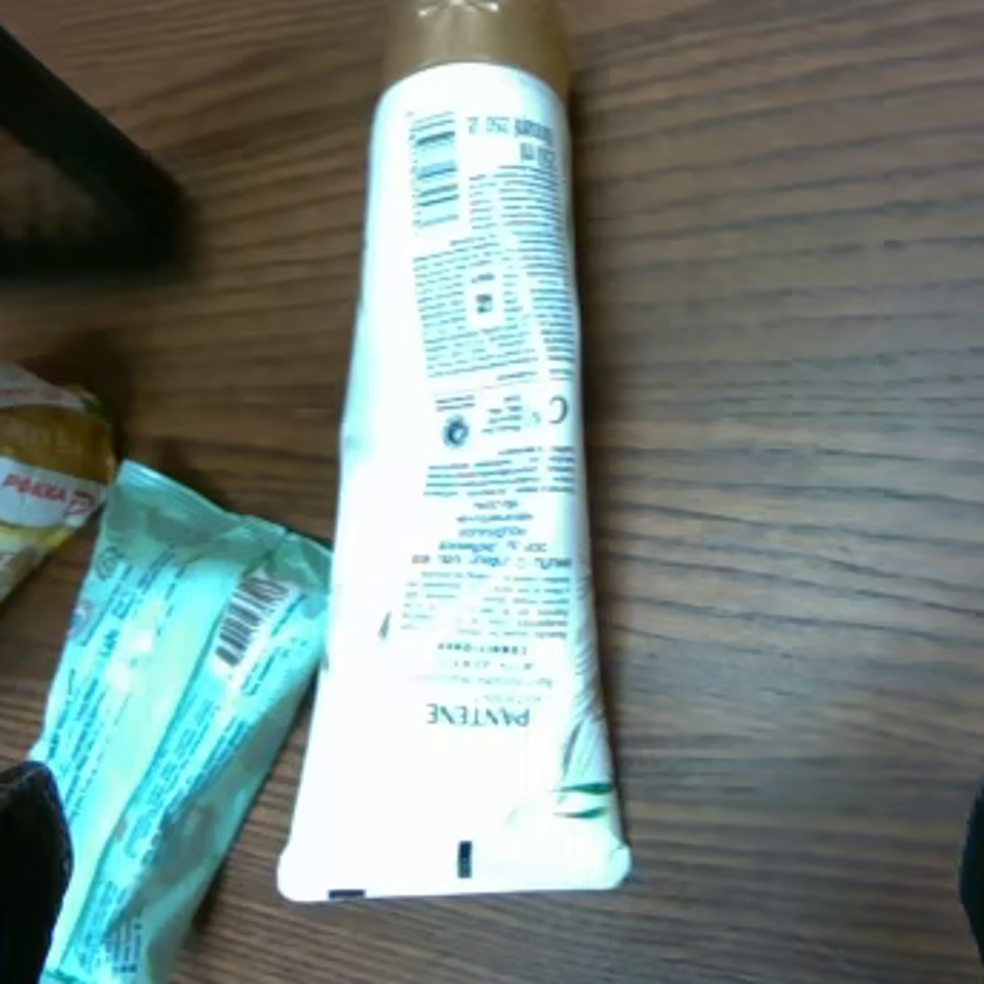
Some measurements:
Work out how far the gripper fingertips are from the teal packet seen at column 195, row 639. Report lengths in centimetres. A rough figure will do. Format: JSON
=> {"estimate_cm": 16}
